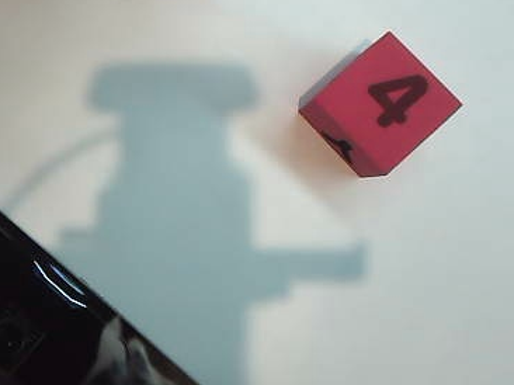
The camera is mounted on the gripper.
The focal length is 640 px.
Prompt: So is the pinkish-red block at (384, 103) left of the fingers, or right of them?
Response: Right

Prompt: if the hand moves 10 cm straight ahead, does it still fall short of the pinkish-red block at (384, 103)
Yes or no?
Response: Yes

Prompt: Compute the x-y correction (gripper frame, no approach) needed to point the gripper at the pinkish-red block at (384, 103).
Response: Right: 10.0 cm; down: 7.4 cm

